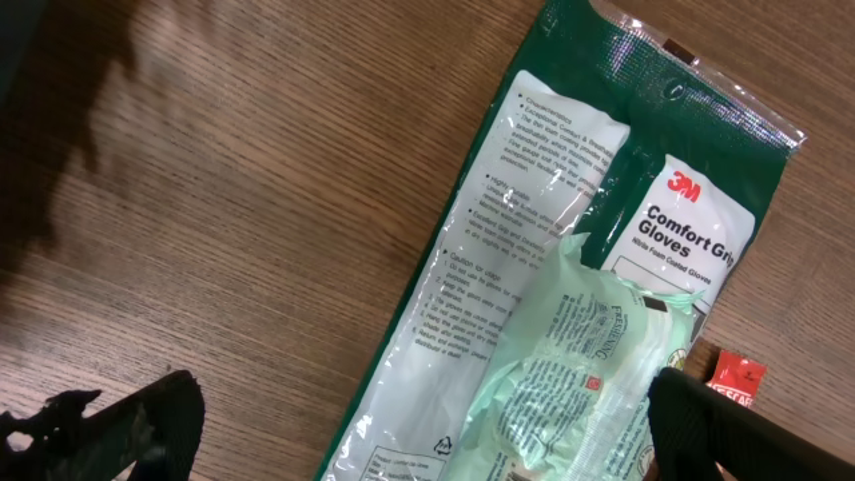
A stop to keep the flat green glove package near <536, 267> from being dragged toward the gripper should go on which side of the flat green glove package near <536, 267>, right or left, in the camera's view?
Left.

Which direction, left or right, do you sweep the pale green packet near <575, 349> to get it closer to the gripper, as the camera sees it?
Left.

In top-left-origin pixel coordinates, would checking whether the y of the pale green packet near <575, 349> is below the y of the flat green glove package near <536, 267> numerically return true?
No.

